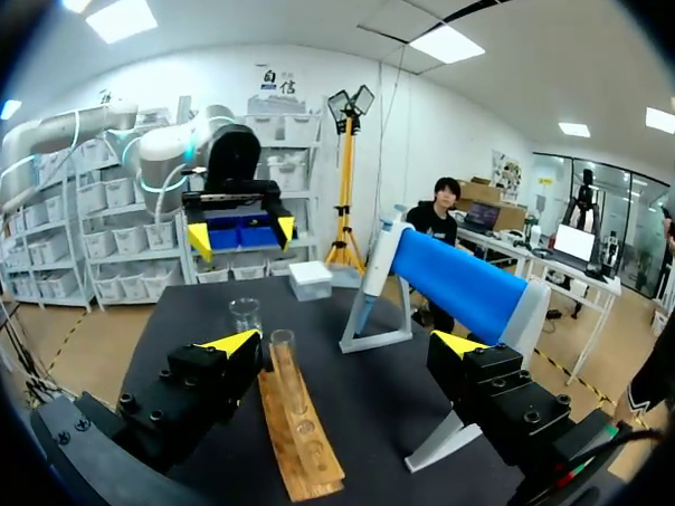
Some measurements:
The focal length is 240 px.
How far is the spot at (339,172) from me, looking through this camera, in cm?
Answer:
Roughly 245.4 centimetres from the viewpoint.
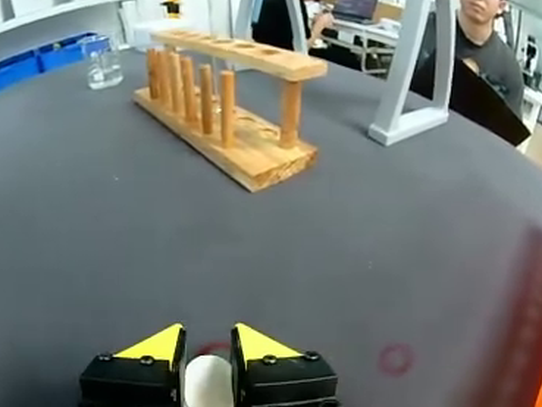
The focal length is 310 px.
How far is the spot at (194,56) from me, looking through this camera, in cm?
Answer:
Roughly 55.7 centimetres from the viewpoint.
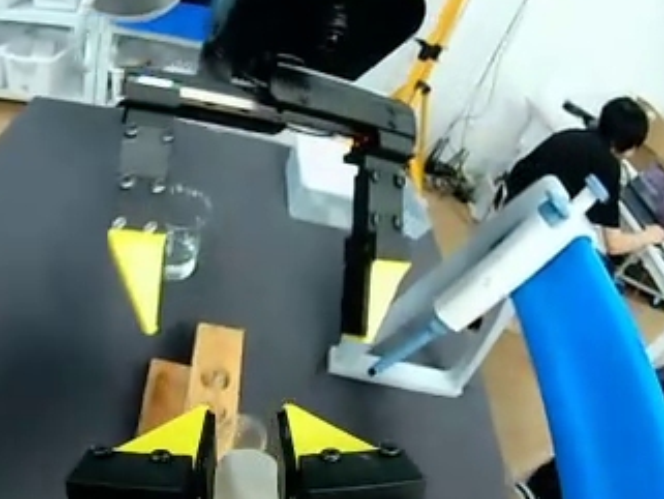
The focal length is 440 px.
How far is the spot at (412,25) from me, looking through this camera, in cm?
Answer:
Roughly 14.9 centimetres from the viewpoint.
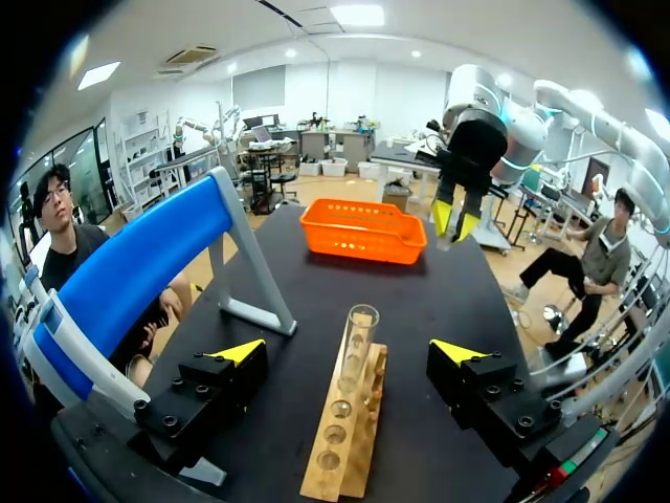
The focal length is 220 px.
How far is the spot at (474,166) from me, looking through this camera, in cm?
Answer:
Roughly 23.2 centimetres from the viewpoint.
